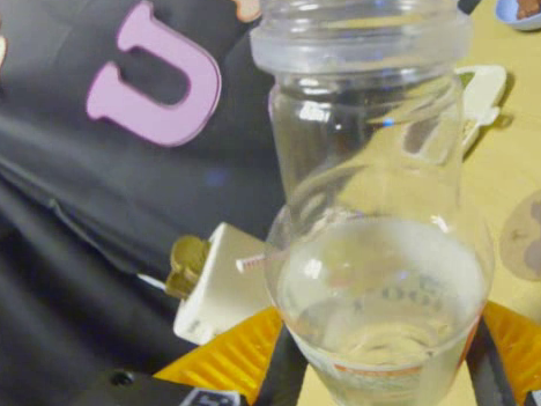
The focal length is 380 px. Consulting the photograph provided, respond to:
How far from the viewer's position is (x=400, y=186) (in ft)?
0.233

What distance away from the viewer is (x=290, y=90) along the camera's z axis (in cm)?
6.7

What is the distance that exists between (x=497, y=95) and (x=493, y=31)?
0.682ft

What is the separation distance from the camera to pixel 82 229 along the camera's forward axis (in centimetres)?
89.6

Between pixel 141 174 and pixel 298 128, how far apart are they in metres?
0.818

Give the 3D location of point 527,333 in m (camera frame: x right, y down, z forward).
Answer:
(0.072, 0.049, 0.089)

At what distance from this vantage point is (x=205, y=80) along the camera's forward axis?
717 mm

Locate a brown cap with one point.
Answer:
(186,264)

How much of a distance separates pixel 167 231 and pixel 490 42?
81.1 cm

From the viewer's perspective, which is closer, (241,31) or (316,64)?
(316,64)

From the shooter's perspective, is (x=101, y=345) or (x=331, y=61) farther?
(x=101, y=345)

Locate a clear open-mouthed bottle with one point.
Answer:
(371, 186)

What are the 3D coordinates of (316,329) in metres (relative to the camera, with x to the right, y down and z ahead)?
(0.009, 0.036, 0.089)

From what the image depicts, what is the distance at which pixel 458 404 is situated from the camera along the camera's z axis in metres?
0.234

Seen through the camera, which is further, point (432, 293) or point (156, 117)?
point (156, 117)

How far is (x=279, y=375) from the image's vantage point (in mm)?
95

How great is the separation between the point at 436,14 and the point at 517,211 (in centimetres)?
29.4

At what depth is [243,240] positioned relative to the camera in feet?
1.821

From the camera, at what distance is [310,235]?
84mm
